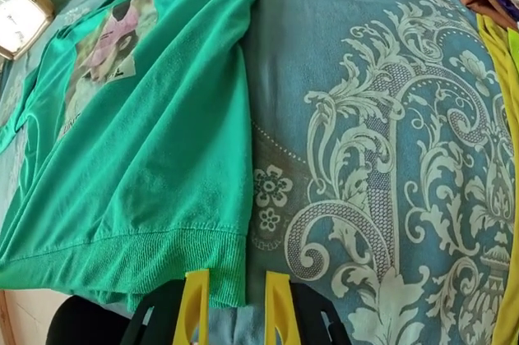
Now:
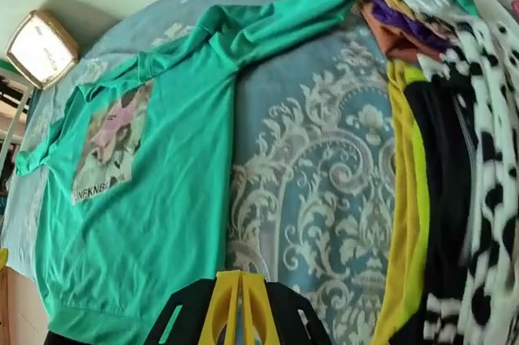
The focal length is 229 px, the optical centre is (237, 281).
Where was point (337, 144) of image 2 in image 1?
[448, 86]
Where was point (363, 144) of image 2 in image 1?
[475, 92]
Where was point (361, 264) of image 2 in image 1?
[489, 238]
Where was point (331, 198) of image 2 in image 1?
[456, 150]
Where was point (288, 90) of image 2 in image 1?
[369, 12]
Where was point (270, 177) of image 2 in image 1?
[372, 111]
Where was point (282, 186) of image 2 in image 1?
[392, 126]
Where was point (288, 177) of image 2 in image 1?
[398, 115]
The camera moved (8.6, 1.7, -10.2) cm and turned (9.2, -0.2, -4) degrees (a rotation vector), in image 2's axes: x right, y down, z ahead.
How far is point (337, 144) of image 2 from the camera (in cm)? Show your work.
Match in image 1: (448, 86)
Lens distortion: too large to triangulate
Estimated depth ~ 23.4 cm
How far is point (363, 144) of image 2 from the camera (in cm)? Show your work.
Match in image 1: (475, 92)
Lens distortion: too large to triangulate
Estimated depth ~ 22.0 cm
